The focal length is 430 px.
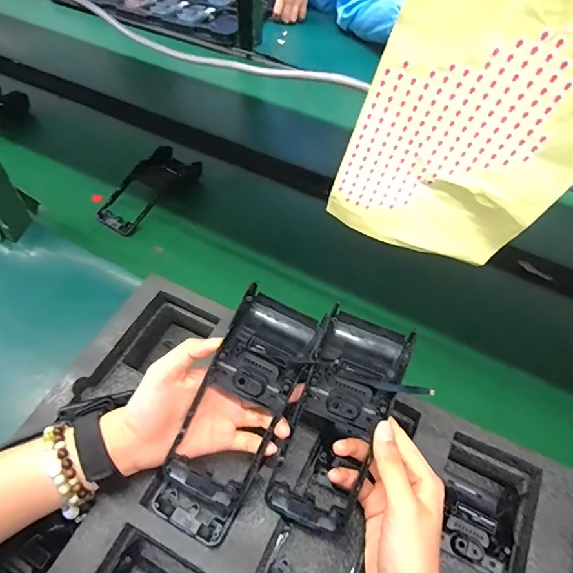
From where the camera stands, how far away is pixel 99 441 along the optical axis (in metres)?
0.359

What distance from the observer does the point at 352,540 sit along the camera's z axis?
0.386m

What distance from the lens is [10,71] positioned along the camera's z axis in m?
0.958

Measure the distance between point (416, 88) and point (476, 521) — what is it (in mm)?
388

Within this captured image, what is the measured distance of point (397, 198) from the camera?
0.294m

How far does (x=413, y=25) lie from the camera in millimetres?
213

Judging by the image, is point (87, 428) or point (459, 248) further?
point (87, 428)

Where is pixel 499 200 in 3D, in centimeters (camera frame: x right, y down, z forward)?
(13.1, -5.3, 26.6)

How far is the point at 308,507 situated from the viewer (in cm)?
36.1

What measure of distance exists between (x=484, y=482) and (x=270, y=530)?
0.238m

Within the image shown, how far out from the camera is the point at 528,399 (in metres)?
0.567

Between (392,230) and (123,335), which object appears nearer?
(392,230)

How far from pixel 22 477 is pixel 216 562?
0.169m

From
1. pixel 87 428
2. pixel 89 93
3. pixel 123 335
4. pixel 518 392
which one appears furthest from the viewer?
pixel 89 93

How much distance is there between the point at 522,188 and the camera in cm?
25.3

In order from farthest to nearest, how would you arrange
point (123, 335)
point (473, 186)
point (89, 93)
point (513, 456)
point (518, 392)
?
point (89, 93), point (518, 392), point (123, 335), point (513, 456), point (473, 186)

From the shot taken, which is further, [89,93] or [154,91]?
[154,91]

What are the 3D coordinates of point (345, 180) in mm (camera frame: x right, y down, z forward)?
(40, -72, 294)

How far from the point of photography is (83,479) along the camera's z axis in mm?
350

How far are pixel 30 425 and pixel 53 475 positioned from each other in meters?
0.094

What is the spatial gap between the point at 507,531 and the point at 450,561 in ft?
0.218

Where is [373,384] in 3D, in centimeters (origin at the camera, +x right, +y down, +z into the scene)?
(7.2, 8.0, 35.5)

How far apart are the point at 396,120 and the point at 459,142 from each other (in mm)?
38
